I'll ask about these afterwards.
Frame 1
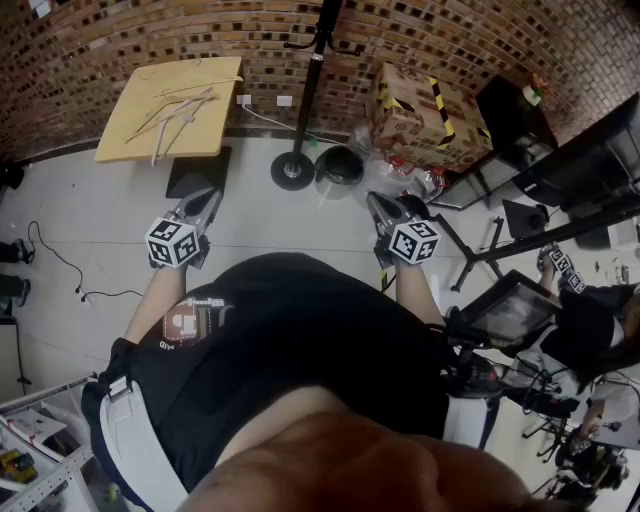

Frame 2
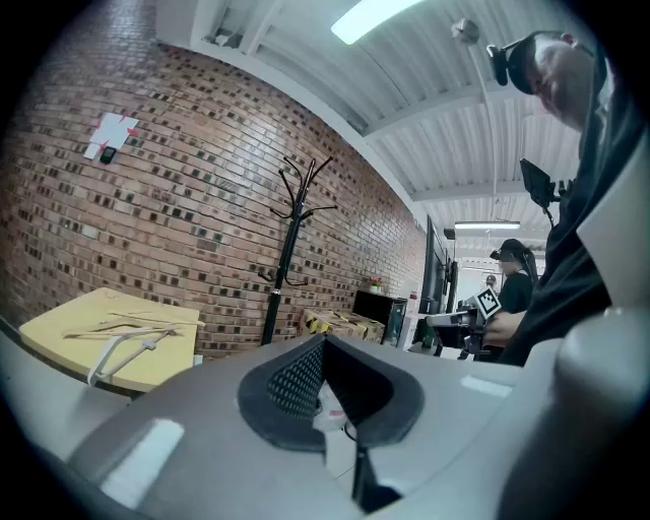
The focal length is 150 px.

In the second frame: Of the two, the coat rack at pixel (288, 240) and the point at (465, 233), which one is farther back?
point at (465, 233)
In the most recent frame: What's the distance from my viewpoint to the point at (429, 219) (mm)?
998
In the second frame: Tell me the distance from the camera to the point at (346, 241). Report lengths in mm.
1425
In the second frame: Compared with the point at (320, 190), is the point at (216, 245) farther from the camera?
nope
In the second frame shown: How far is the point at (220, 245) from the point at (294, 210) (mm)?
478
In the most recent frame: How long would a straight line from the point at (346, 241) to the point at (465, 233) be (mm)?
3149
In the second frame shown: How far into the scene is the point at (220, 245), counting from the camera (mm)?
793
